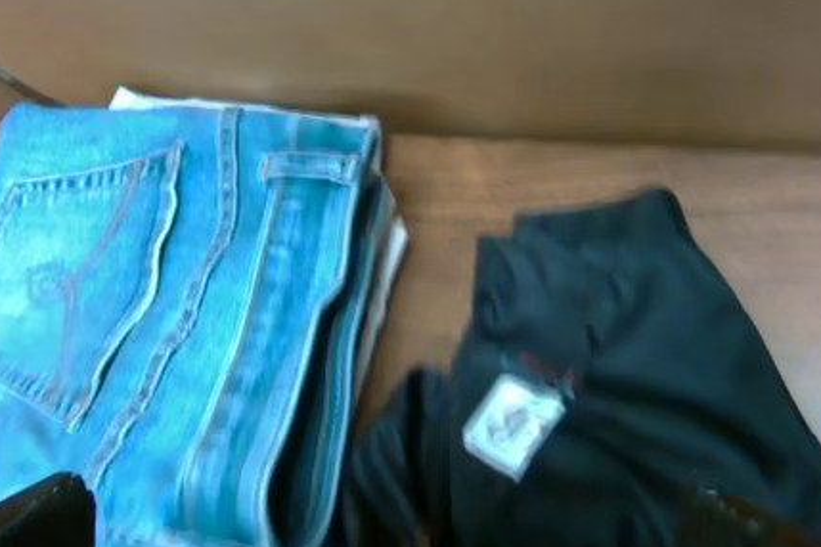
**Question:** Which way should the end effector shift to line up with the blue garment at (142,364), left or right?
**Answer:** I'm going with left.

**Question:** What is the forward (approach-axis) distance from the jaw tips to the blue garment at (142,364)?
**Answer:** Roughly 15.5cm.

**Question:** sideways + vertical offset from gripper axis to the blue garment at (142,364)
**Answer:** Go 10.8cm to the left and 7.4cm down.

